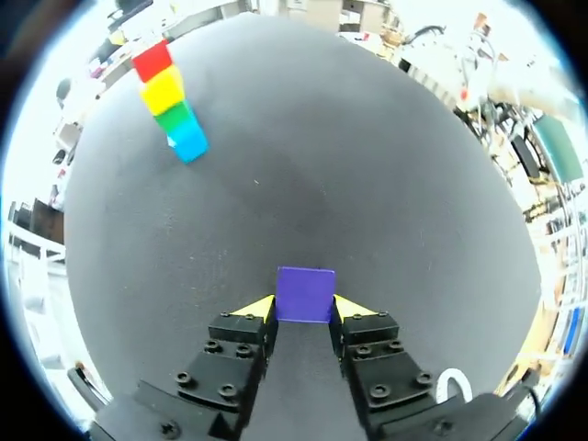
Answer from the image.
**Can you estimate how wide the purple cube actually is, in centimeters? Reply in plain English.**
It's about 3.0 cm across.

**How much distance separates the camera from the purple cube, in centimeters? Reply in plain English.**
Estimated at 9.4 cm.

